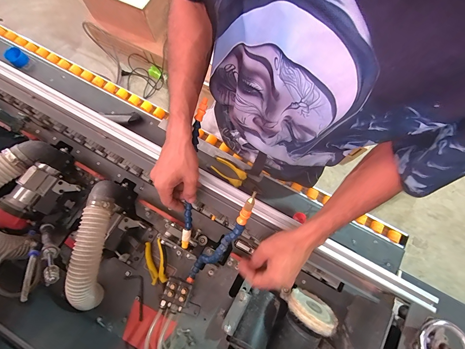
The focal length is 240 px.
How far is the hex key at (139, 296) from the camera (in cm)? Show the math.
Opposite edges: (126, 275), (142, 320)
True size ≈ 11.2 cm
Size in the image = √((142 − 126)² + (320 − 275)²) = 48 px
Depth = focal length × true size ÷ size in the image = 240 × 11.2 ÷ 48 = 56.0 cm
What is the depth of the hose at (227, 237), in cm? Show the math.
Opposite edges: (254, 202), (187, 282)
True size ≈ 19.6 cm
Size in the image = √((254 − 187)² + (282 − 202)²) = 104 px
Depth = focal length × true size ÷ size in the image = 240 × 19.6 ÷ 104 = 45.2 cm
